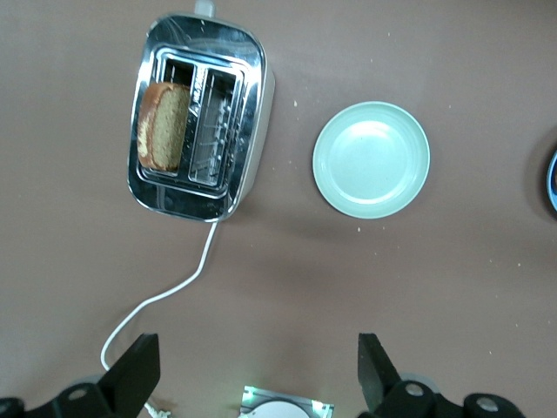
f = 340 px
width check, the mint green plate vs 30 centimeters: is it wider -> No.
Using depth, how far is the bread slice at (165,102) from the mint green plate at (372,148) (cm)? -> ~35.3 centimeters
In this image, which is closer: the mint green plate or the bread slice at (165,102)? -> The bread slice is closest.
